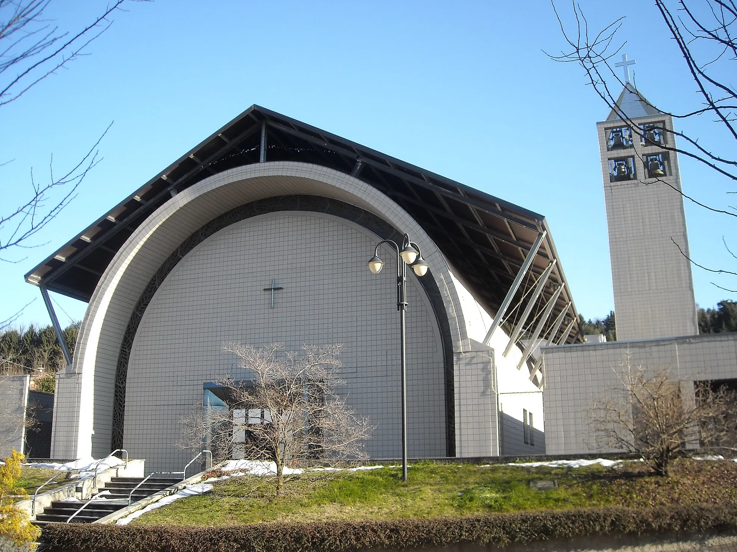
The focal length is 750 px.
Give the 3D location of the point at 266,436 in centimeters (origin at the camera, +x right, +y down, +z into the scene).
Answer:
(-242, 379, 1760)

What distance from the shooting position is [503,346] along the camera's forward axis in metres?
29.9

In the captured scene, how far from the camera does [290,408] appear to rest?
18229mm

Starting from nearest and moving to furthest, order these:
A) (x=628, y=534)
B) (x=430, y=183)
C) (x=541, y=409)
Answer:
1. (x=628, y=534)
2. (x=430, y=183)
3. (x=541, y=409)

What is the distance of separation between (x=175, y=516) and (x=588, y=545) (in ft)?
28.8

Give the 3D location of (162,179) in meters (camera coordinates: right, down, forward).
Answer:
(-7.12, -3.32, 25.78)

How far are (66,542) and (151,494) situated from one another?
4.26 m

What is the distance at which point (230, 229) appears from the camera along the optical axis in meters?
26.5

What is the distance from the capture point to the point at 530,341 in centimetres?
2407

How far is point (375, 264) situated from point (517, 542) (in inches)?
259

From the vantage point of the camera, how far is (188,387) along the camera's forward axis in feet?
82.7

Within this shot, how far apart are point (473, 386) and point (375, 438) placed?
3973 mm

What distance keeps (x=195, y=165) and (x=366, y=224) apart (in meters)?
6.47

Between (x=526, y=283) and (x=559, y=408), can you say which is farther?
(x=526, y=283)

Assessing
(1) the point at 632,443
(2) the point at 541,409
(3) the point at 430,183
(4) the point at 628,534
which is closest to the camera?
(4) the point at 628,534

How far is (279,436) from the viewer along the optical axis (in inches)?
692

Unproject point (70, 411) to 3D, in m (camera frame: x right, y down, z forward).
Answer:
(-9.75, 4.44, 24.39)

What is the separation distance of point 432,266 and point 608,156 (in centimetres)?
827

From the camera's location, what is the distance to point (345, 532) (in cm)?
1420

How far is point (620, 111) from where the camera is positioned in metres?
6.47

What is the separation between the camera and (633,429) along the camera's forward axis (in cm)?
1641

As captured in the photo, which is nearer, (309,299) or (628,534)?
(628,534)

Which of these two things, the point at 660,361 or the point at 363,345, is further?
the point at 363,345
